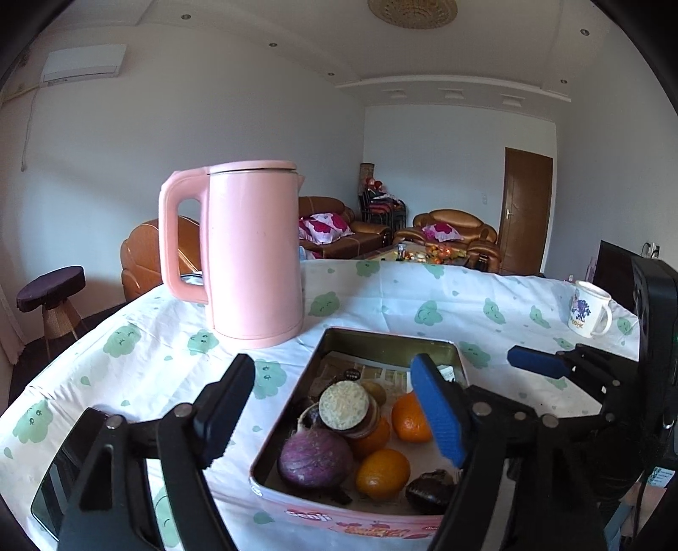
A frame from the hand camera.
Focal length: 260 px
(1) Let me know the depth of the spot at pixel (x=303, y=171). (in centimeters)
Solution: 326.7 centimeters
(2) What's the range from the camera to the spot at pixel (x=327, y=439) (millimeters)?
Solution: 144 millimeters
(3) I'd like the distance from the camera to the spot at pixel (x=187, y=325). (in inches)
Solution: 13.4 inches
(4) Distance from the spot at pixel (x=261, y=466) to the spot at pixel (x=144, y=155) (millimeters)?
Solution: 2467 millimeters
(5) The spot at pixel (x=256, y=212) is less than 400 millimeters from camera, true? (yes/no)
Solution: yes
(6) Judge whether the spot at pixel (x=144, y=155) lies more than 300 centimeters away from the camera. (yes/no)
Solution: no
